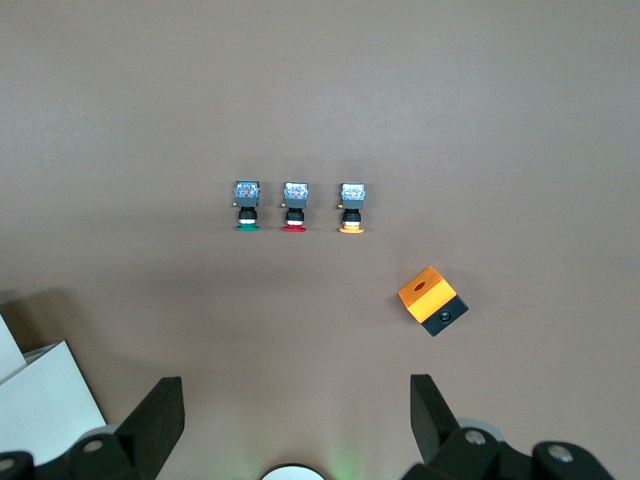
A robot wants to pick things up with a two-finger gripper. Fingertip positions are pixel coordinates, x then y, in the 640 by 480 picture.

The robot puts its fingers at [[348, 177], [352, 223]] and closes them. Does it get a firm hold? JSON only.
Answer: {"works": false, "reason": "finger_hits_object"}

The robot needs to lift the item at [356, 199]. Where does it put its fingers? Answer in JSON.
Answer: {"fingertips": [[335, 207], [368, 207]]}

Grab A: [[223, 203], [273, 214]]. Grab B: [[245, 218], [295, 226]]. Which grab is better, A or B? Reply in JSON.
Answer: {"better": "A", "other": "finger_hits_object"}

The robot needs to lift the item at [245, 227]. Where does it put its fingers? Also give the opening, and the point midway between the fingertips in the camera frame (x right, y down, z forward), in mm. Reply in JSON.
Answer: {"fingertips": [[231, 205], [265, 205]], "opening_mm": 55, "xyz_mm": [-118, -58, 619]}

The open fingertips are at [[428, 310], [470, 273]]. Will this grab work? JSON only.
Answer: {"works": false, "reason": "finger_hits_object"}

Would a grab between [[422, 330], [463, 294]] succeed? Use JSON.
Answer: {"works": true}

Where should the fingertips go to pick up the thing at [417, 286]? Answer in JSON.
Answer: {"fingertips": [[411, 319], [455, 284]]}

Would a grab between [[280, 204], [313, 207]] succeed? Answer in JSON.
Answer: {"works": true}

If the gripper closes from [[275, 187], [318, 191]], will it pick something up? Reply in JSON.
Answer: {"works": true}

